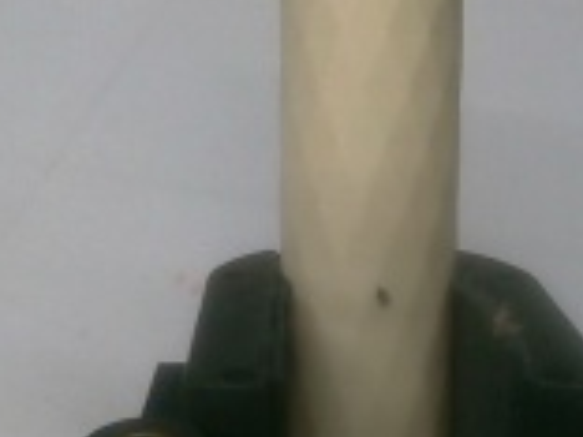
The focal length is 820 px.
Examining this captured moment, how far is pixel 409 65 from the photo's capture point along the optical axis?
0.286ft

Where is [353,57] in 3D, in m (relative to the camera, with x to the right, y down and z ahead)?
(0.007, -0.017, 0.087)

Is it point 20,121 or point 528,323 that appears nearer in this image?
point 528,323

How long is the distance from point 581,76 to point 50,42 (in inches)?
7.33

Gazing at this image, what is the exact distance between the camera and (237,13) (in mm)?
301

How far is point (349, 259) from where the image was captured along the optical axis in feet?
0.29

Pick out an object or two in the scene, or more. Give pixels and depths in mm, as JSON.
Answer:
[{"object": "handle", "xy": [368, 132], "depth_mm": 88}]

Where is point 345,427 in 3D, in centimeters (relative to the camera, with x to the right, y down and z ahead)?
(0.6, 2.3, 8.9)

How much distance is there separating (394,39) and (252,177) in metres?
0.16

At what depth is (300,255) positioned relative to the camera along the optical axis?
0.09 m

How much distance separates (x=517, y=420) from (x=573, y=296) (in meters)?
0.14

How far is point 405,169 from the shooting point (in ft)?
0.29

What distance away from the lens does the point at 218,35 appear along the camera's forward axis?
294 millimetres

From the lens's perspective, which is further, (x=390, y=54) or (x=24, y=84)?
(x=24, y=84)

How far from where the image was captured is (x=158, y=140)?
0.861 feet

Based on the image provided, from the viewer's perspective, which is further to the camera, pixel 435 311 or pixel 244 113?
pixel 244 113

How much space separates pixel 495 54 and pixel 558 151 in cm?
4.7

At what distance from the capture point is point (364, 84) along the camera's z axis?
0.286ft
